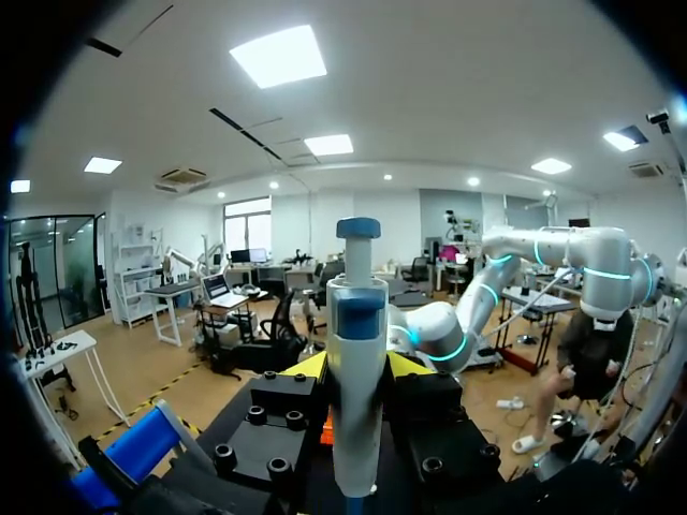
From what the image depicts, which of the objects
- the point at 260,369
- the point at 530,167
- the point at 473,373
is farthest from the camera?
the point at 530,167

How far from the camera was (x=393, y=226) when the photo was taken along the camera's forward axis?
5219mm

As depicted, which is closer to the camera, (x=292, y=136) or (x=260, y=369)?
(x=260, y=369)

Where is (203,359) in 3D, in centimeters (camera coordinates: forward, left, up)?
(206.9, 176.0, -106.1)

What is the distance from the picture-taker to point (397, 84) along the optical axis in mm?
1470

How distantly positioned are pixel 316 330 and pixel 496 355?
237.1 cm

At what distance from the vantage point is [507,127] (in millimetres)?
1833

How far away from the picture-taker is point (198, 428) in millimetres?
1056

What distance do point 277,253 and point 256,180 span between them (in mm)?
1968

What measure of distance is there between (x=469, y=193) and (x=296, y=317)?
4909mm

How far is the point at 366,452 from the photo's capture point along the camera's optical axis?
0.08 m

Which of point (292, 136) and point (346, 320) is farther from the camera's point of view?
point (292, 136)

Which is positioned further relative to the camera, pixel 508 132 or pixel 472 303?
pixel 508 132

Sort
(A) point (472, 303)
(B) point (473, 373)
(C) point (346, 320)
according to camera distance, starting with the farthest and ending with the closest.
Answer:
(B) point (473, 373)
(A) point (472, 303)
(C) point (346, 320)

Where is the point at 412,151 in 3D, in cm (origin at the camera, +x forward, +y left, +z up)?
(308.8, -88.3, 179.0)

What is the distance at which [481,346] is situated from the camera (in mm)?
2181

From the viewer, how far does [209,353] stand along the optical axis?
2.02 metres

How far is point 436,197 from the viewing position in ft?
16.75

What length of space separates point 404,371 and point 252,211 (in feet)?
19.46

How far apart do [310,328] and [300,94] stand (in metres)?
2.21

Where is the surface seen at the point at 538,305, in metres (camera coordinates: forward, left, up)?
(1.508, -1.609, -0.321)

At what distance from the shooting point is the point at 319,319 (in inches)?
138.96

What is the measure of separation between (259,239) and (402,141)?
13.506ft
